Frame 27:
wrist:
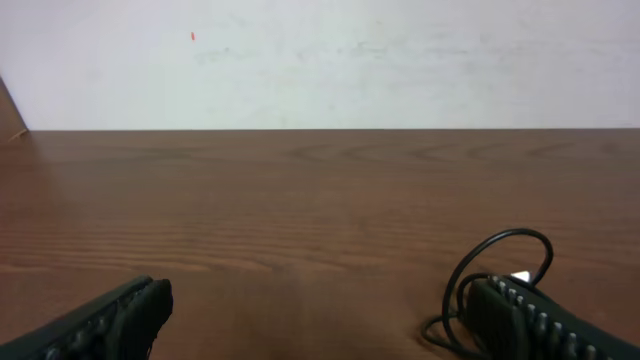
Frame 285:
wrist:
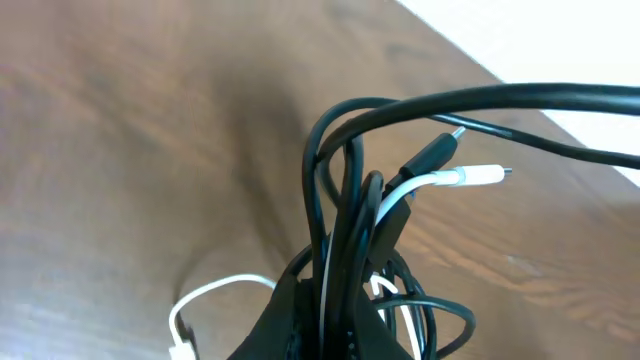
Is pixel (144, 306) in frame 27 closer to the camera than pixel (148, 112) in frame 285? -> yes
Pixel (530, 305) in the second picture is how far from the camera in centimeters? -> 45.0
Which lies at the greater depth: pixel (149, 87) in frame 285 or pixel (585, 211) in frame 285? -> pixel (585, 211) in frame 285
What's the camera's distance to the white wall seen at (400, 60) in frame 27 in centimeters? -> 55.6
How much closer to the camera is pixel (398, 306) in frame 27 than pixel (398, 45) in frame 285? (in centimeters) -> 15.7
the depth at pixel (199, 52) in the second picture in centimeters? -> 30.5
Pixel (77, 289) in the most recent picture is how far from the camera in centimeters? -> 22.3
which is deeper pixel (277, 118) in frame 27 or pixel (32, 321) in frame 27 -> pixel (277, 118) in frame 27
